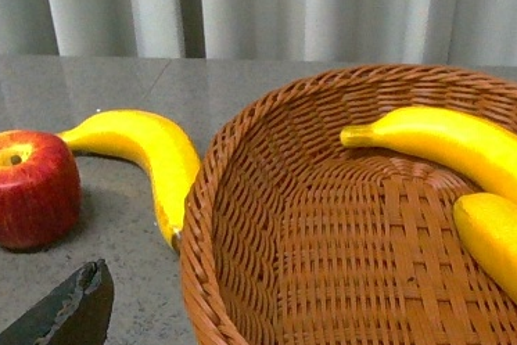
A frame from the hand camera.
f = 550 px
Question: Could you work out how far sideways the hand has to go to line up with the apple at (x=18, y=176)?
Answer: Left 159 mm

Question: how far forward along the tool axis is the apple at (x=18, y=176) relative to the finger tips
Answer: ~196 mm

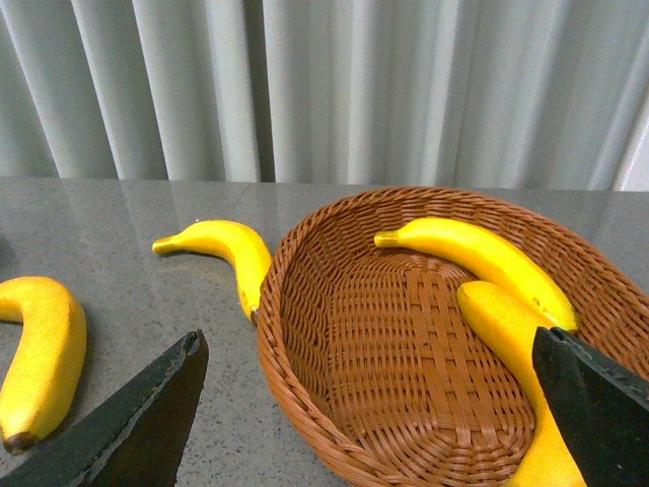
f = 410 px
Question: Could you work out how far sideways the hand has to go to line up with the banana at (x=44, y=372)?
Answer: Left 189 mm

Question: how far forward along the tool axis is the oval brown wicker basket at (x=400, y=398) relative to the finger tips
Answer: ~104 mm

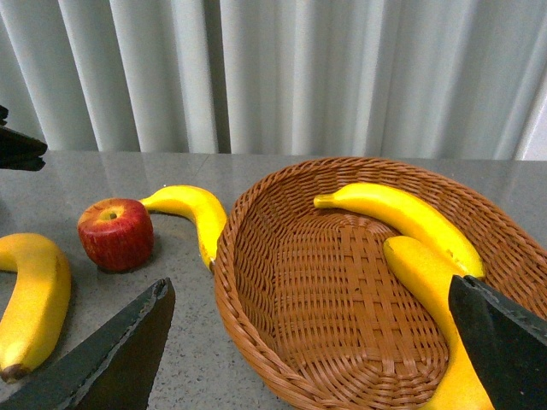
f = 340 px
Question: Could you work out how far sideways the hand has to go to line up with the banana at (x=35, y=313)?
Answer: Left 190 mm

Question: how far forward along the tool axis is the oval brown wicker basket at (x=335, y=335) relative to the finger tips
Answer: ~104 mm

